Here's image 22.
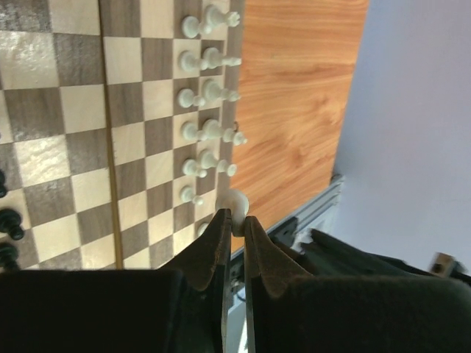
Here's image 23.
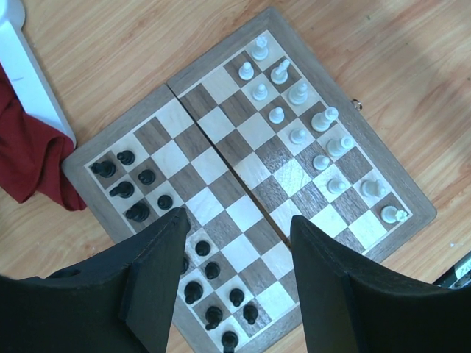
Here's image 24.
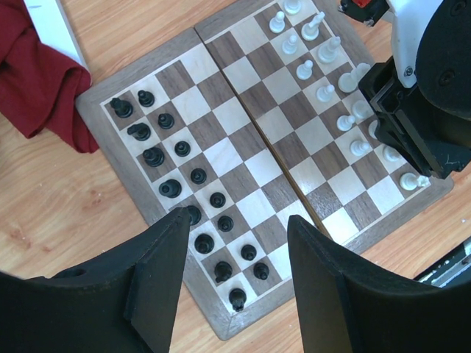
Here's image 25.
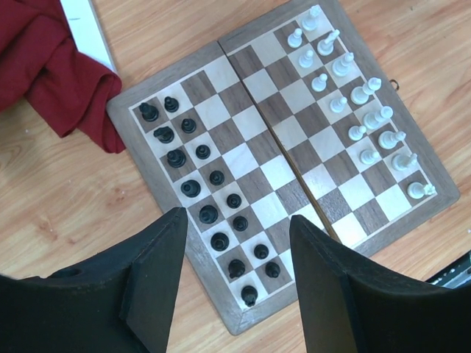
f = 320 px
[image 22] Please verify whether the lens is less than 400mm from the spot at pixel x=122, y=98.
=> Yes.
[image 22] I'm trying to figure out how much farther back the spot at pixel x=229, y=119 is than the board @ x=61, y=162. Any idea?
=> 118mm.
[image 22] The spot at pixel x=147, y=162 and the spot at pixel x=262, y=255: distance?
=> 199mm.
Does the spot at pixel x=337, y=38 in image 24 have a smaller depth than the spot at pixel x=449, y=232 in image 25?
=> Yes.
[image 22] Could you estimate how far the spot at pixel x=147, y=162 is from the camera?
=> 269mm.
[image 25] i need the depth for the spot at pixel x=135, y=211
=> 365mm.
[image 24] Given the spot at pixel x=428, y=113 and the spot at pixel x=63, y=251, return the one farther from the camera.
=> The spot at pixel x=63, y=251.
